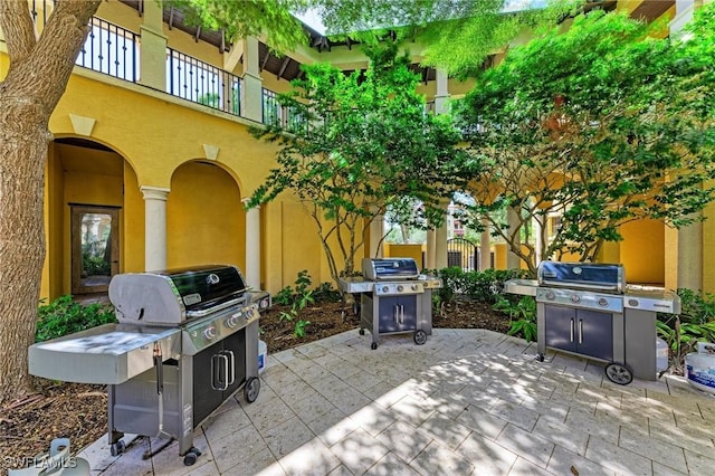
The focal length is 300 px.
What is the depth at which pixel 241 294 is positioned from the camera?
9.00 ft

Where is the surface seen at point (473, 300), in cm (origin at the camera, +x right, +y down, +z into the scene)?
(263, 141, 679)

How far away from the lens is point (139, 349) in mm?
1634

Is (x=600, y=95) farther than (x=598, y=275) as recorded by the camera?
Yes

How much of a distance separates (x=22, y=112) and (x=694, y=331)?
7.58 metres

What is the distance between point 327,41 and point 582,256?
26.8 ft

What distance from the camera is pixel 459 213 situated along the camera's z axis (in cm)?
564

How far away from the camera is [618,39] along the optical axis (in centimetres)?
438

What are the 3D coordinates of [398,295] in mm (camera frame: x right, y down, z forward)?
(573, 808, 4188)

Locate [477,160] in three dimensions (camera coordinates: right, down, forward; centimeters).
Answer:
(202, -130, 501)

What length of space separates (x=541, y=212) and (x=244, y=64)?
22.3 ft

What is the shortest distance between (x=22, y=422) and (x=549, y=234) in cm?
1457

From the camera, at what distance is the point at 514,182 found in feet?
17.4

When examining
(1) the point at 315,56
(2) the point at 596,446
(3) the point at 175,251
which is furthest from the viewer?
(1) the point at 315,56

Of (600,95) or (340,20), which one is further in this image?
(340,20)

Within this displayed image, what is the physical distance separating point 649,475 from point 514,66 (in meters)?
4.91

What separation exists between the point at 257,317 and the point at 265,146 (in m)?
4.92

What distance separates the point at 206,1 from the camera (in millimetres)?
3875

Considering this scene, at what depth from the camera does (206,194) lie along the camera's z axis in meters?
7.59

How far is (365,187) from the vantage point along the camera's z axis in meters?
5.28

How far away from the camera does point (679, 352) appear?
3617 mm

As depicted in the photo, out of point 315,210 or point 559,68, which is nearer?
point 559,68

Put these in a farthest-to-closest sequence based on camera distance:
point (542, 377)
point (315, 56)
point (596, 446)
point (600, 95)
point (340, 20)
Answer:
point (315, 56), point (340, 20), point (600, 95), point (542, 377), point (596, 446)
